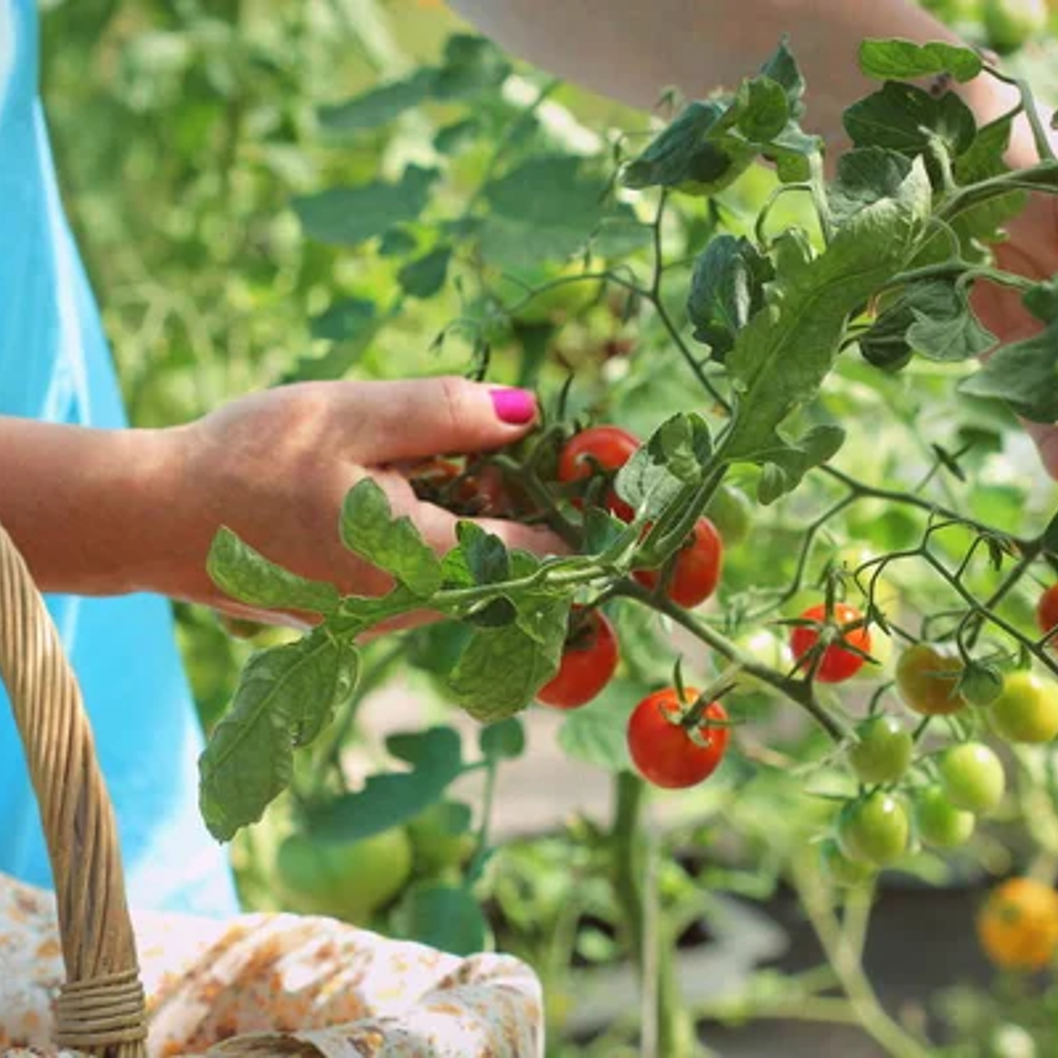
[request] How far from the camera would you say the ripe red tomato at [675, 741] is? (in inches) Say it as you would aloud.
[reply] Thirty-seven inches.
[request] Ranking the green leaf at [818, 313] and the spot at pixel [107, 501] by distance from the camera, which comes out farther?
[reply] The spot at pixel [107, 501].
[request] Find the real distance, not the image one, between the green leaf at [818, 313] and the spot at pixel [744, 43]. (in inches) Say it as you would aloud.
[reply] Fifteen inches.
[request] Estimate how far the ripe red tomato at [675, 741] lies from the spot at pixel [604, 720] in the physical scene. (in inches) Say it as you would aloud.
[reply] Ten inches.
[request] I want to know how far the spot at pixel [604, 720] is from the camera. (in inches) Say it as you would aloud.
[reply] Forty-seven inches.
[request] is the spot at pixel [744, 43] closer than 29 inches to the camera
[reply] Nope.
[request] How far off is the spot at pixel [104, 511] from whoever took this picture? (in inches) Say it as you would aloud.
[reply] Thirty-eight inches.
